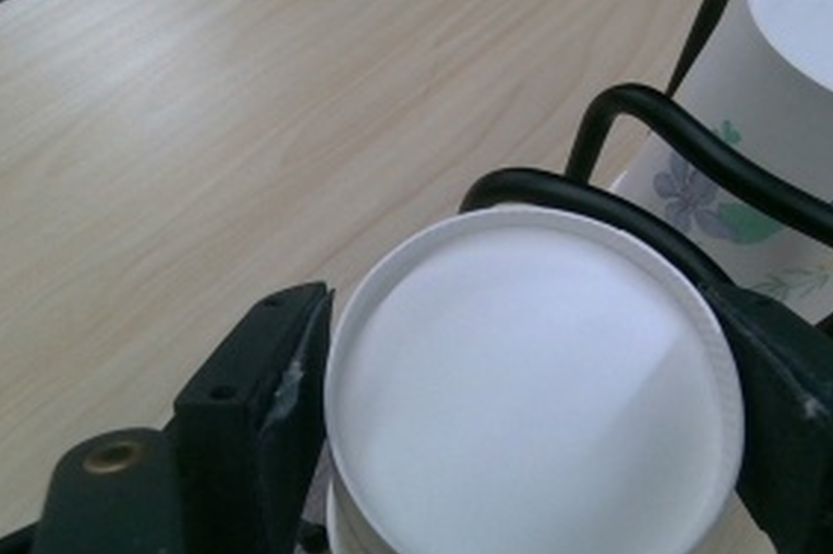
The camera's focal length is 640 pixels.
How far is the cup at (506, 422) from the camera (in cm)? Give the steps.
Actual size ≈ 5.0 cm
Opposite edges: (328, 422), (740, 422)
Apparent size = 740 - 328 = 412 px
Depth = focal length · actual size / apparent size = 640 · 5.0 / 412 = 7.8 cm
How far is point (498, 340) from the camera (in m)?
0.085
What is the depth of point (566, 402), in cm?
8.1
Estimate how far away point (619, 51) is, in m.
0.318
